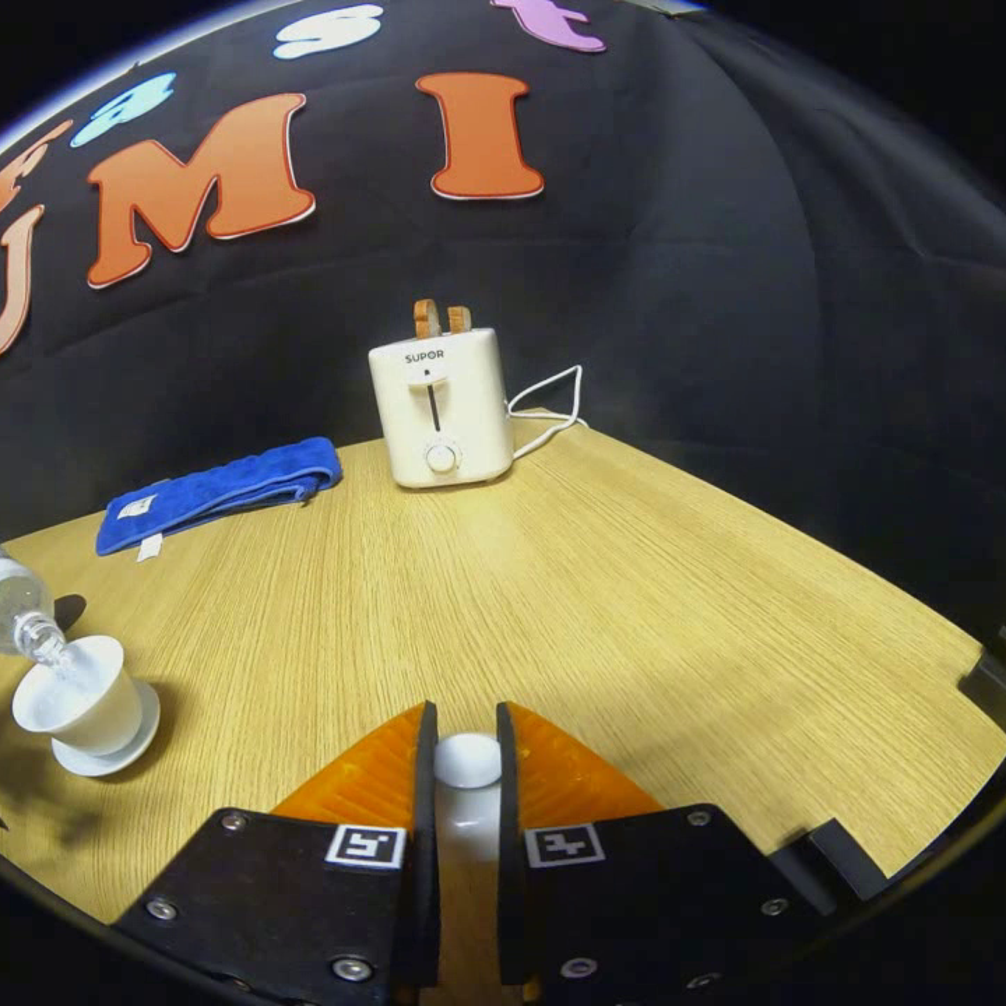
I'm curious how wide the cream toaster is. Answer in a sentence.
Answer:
Side to side, the width of the cream toaster is about 5.1 in.
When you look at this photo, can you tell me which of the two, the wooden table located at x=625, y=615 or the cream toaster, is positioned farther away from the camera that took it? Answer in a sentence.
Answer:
In this photo, of the wooden table and the cream toaster, the more distant one is the cream toaster.
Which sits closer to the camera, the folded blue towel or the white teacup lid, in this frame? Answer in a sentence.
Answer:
When the folded blue towel and the white teacup lid are compared by distance to the camera, the closer is the white teacup lid.
